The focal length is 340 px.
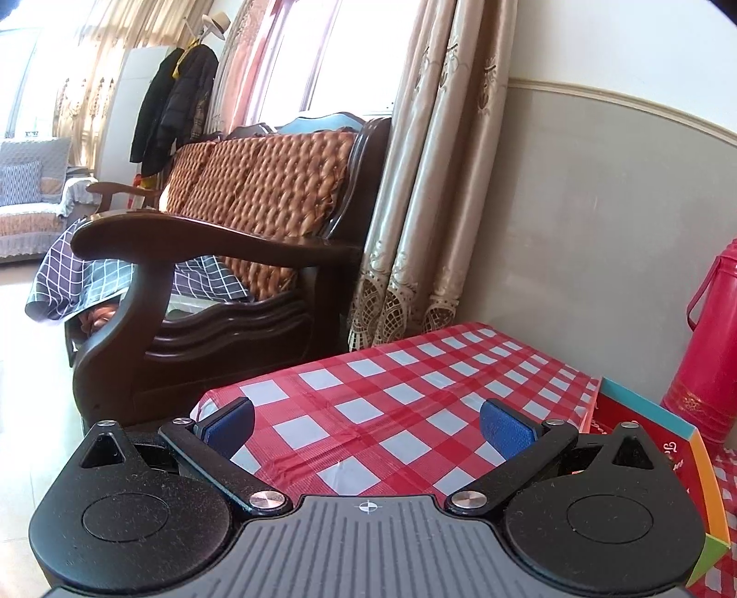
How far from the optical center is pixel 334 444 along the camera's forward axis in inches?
9.37

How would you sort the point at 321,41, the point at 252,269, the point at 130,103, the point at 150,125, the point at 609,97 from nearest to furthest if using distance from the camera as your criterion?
the point at 609,97, the point at 252,269, the point at 321,41, the point at 150,125, the point at 130,103

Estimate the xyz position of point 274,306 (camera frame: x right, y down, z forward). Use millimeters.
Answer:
(-195, -25, 703)

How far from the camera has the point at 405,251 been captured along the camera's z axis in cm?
60.9

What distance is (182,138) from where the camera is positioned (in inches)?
60.61

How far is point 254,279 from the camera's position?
814 mm

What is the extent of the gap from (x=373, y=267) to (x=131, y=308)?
1.435 feet

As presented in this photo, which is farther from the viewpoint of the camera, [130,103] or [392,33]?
[130,103]

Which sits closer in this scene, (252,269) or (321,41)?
(252,269)

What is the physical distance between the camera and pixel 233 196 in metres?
1.003

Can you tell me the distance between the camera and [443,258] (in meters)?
0.641

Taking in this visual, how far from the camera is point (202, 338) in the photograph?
569 millimetres

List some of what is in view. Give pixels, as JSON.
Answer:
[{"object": "dark wooden sofa", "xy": [221, 294]}, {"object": "box", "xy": [681, 441]}]

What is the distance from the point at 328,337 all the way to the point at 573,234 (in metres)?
0.549

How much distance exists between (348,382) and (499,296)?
44.0cm

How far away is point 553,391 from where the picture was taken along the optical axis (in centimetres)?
40.9

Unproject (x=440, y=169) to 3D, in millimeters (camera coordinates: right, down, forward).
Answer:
(130, -267, 566)

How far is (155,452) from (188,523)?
0.040 meters
